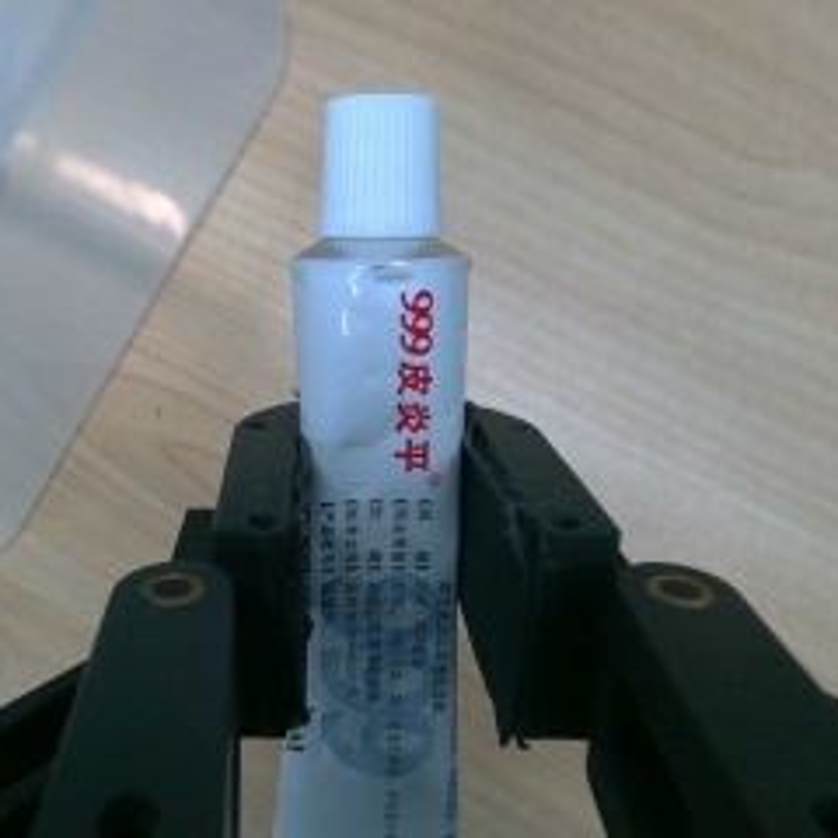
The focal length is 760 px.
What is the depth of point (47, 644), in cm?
18.1
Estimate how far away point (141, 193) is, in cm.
18.8
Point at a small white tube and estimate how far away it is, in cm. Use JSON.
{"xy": [378, 277], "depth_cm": 8.7}
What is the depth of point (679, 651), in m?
0.06
